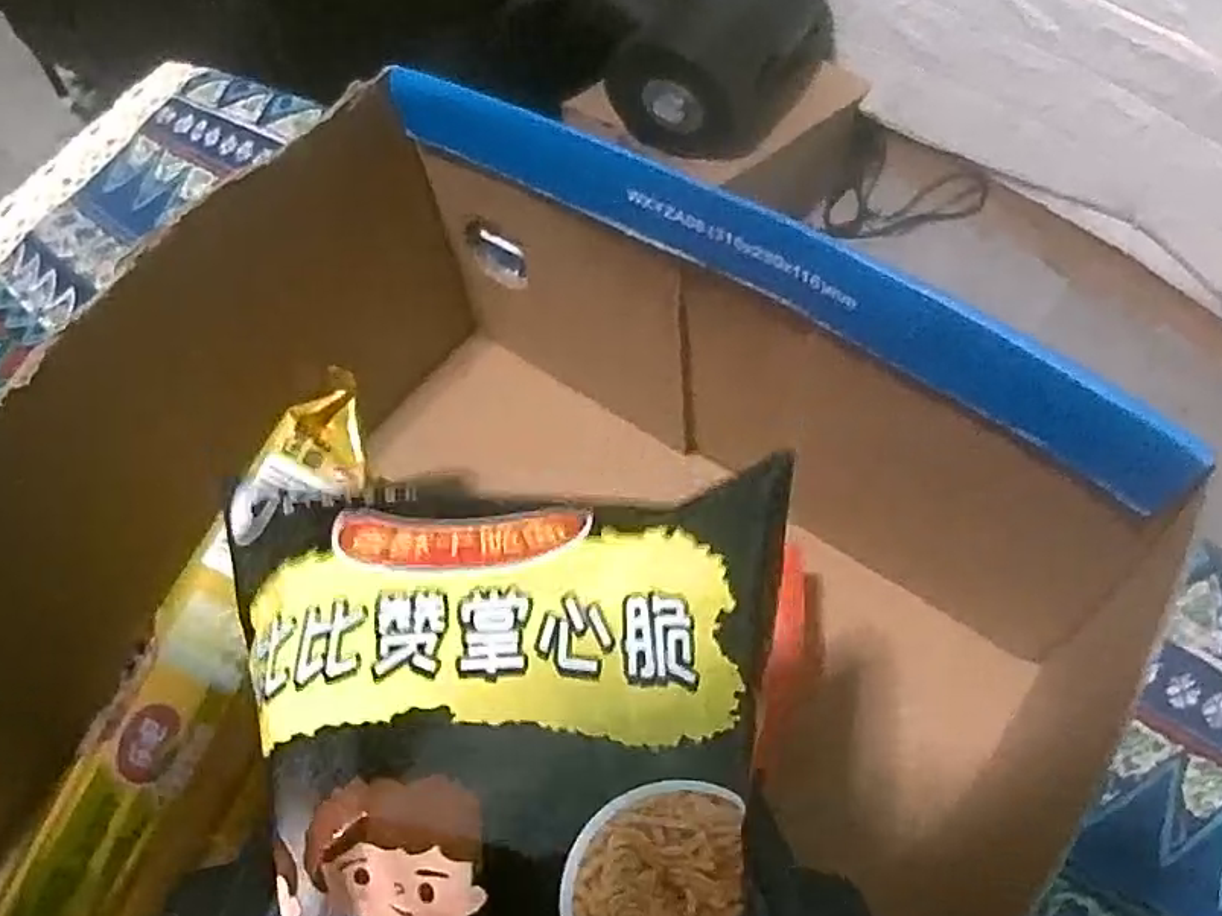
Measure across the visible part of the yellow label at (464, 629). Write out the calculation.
Real size: about 5.5 cm
Opposite edges: (253, 630), (717, 629)
Size in the image = sqrt((717 - 253)^2 + (630 - 629)^2) = 464 px
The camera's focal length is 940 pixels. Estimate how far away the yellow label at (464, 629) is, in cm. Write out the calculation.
Distance = focal length * real size / size in the image = 940 * 5.5 / 464 = 11.1 cm
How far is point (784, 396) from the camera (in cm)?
22.5
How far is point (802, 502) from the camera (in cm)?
25.6
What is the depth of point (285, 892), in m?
0.094
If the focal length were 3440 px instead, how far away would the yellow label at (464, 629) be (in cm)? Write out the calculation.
Distance = focal length * real size / size in the image = 3440 * 5.5 / 464 = 40.8 cm
